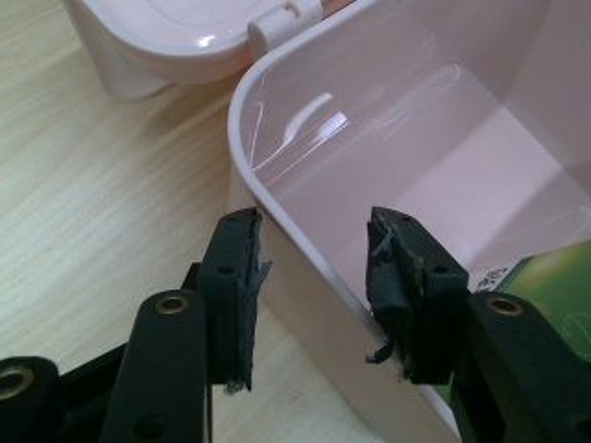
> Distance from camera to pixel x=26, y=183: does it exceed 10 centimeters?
yep
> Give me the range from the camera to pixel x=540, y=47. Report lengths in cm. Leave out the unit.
23.7
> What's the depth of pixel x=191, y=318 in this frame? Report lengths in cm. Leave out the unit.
6.5
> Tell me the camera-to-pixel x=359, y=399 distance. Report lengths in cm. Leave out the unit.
18.0
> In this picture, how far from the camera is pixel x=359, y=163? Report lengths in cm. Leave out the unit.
24.2
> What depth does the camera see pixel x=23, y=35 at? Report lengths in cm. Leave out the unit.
22.3
